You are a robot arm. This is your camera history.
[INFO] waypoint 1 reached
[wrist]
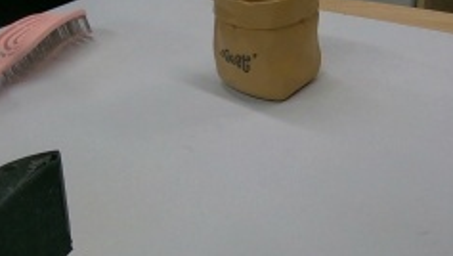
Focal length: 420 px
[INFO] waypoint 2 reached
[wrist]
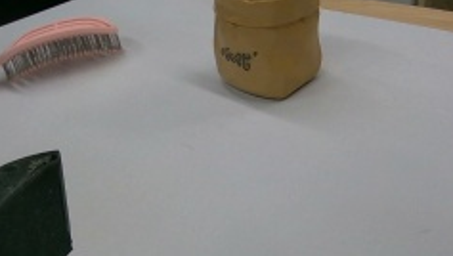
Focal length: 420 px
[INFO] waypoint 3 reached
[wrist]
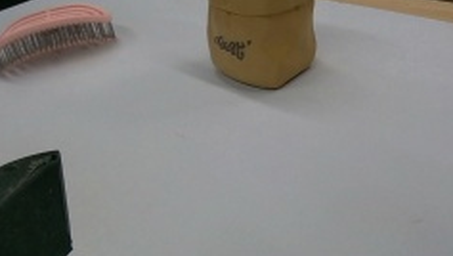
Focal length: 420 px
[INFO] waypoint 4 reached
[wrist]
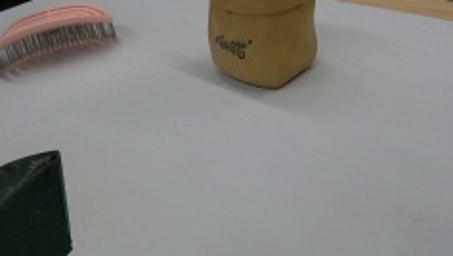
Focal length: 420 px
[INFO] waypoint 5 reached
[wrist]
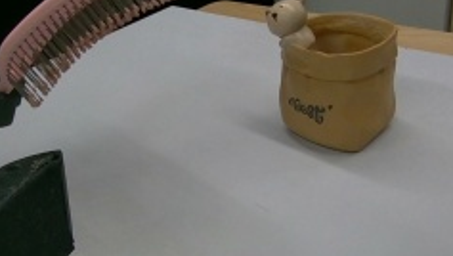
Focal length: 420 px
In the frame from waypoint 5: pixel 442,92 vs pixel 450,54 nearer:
pixel 442,92
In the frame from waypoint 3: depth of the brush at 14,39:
40.3 centimetres
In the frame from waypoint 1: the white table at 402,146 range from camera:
25.1 centimetres
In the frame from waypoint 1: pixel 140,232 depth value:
22.6 centimetres
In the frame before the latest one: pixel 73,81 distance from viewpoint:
37.2 centimetres
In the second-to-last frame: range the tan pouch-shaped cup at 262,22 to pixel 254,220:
13.7 centimetres
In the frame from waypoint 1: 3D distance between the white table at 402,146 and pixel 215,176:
11.6 centimetres
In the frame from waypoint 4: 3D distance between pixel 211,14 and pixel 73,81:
14.6 centimetres
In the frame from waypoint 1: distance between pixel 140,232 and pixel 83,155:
9.6 centimetres
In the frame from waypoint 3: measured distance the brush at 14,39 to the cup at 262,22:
26.0 centimetres
